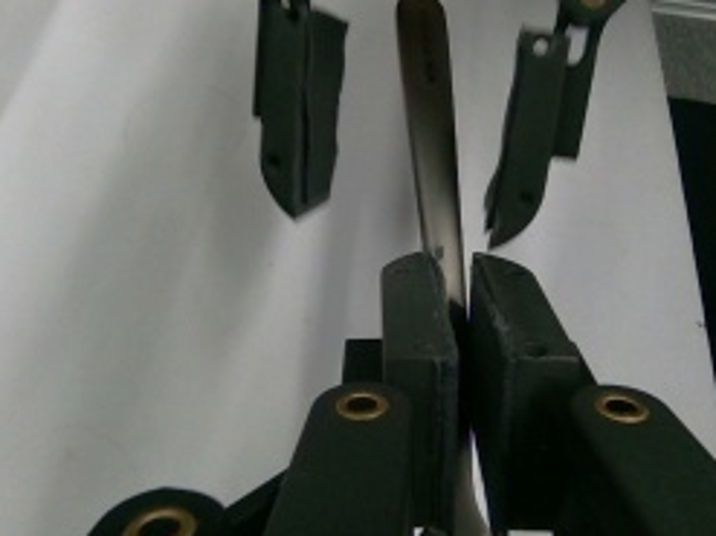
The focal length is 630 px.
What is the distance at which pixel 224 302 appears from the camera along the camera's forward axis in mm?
184

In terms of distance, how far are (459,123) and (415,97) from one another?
85mm

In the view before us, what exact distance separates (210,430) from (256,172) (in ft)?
0.275

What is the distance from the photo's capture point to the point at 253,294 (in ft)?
0.609

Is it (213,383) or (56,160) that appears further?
(56,160)

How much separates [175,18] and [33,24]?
5.1cm

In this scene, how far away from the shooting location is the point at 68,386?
0.173 m

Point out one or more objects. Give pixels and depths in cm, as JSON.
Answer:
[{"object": "slim metal handle", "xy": [430, 123], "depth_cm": 13.1}]

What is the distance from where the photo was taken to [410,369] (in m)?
0.078

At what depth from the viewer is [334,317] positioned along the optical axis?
0.597ft

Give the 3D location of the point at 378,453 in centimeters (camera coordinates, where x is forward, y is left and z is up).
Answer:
(6.4, -0.2, -1.9)

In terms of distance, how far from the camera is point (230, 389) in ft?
0.564

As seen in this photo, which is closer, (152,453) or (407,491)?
(407,491)

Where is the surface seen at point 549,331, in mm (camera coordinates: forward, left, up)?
(80, -25, -8)

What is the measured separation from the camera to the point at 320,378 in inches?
6.82

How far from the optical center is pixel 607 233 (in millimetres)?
195

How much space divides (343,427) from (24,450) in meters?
0.131

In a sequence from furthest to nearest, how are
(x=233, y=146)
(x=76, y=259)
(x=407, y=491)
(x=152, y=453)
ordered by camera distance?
(x=233, y=146)
(x=76, y=259)
(x=152, y=453)
(x=407, y=491)
